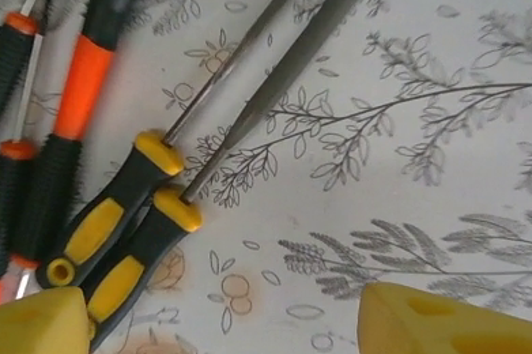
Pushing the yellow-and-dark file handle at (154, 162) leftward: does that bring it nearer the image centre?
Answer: no
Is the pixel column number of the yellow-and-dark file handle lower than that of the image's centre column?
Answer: yes
